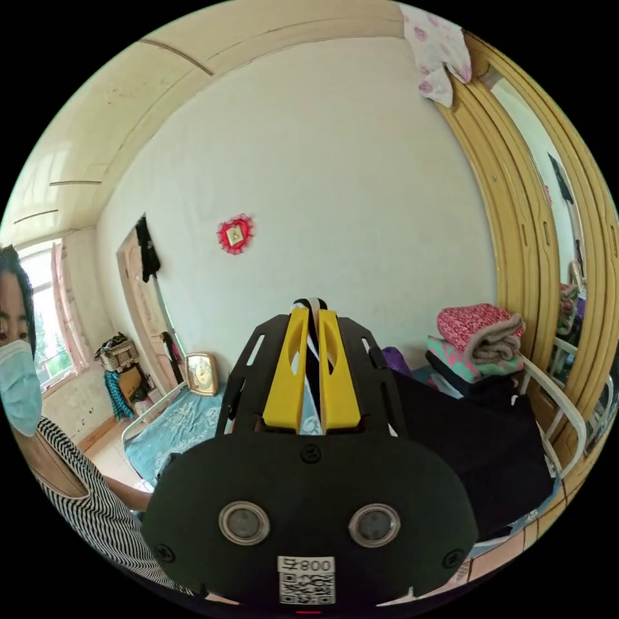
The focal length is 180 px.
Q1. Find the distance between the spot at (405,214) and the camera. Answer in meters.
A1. Approximately 0.733 meters

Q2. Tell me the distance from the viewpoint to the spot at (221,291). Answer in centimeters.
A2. Approximately 105.4 centimeters

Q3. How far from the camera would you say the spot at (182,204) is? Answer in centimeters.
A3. Approximately 95.7 centimeters

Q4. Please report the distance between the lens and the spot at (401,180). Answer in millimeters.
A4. Approximately 685 millimeters

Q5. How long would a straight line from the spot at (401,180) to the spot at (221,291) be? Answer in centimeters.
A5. Approximately 120.2 centimeters

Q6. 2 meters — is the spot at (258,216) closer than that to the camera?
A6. Yep

